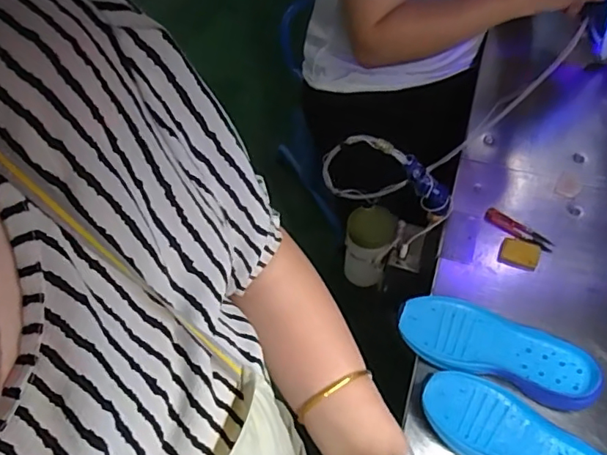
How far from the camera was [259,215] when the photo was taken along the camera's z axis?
0.338m

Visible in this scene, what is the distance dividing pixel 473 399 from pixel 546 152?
475 millimetres

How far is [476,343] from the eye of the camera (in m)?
0.708

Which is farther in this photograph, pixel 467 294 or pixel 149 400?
pixel 467 294

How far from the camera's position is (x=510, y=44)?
3.373ft

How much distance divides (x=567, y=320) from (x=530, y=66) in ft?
1.636

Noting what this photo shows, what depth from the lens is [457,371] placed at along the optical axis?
0.672 metres

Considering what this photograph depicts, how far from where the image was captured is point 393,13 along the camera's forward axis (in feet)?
2.800

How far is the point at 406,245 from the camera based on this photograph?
83.8cm

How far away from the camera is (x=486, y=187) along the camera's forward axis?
2.856 feet

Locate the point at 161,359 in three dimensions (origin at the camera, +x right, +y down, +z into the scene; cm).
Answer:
(-6.4, 5.9, 23.9)

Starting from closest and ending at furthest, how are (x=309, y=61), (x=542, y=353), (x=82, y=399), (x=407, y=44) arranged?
(x=82, y=399), (x=542, y=353), (x=407, y=44), (x=309, y=61)

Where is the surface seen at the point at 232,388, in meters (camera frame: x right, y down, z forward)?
(-0.037, 0.083, 0.277)

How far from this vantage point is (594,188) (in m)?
0.866

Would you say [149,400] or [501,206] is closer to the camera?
[149,400]

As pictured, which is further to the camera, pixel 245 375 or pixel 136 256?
pixel 245 375

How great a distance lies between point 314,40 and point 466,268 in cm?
62.0

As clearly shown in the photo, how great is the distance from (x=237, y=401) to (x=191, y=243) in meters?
0.085

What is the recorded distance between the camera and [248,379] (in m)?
0.279

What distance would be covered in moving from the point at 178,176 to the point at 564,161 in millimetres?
824

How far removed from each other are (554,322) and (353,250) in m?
0.314

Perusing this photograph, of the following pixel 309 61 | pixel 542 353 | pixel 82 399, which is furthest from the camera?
pixel 309 61

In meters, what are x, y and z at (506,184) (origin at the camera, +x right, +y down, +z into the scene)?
(0.323, -0.069, 0.878)
